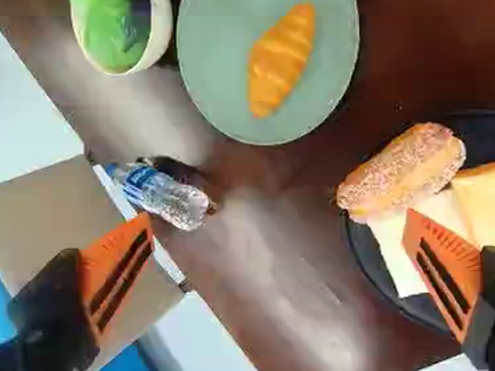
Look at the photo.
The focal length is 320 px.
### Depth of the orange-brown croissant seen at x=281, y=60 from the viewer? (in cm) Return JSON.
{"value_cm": 36.0}

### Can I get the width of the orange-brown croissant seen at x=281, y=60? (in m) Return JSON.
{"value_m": 0.066}

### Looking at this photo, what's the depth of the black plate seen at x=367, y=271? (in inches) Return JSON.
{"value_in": 15.6}

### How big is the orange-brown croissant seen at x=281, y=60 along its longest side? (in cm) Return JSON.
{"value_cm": 13.0}

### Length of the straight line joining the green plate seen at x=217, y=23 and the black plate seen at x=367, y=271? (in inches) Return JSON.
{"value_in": 14.7}

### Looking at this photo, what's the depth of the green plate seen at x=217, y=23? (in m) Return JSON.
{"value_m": 0.424}

